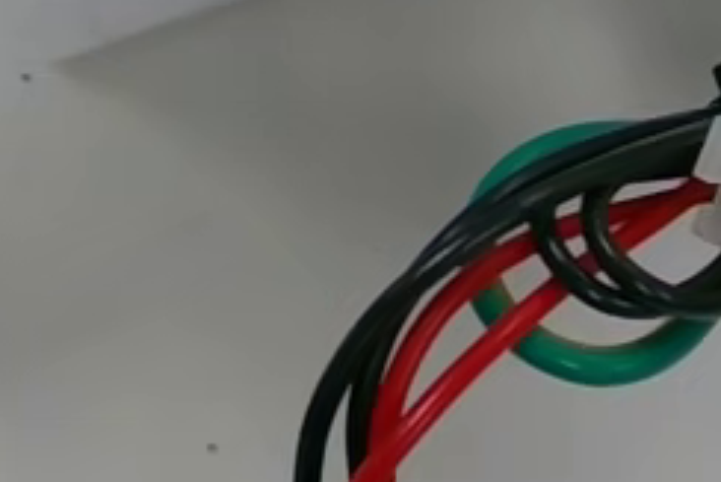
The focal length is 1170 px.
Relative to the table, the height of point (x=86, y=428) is 0 mm.
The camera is 264 mm above the table.
